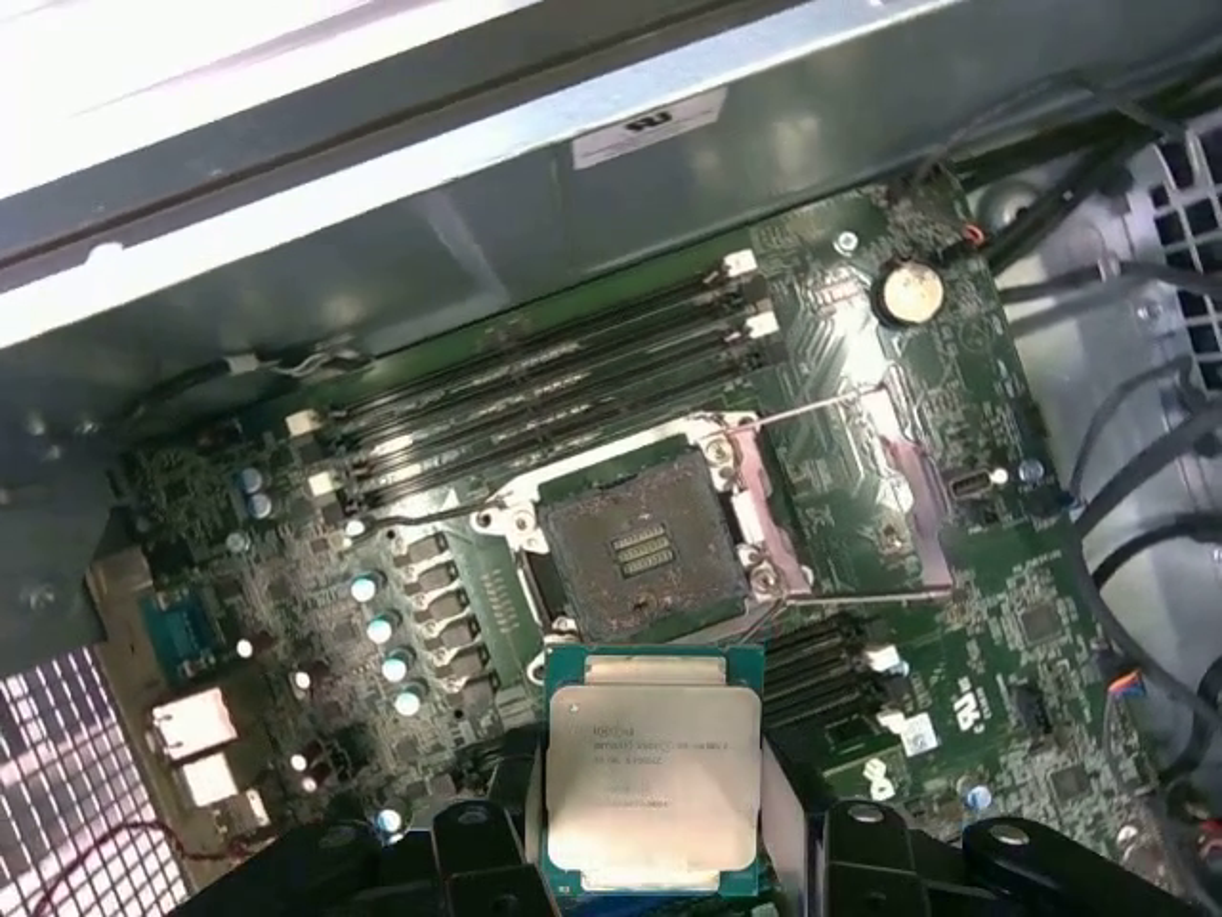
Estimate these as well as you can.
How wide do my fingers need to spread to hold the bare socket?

5.8cm

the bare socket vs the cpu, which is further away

the bare socket

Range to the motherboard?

26.2cm

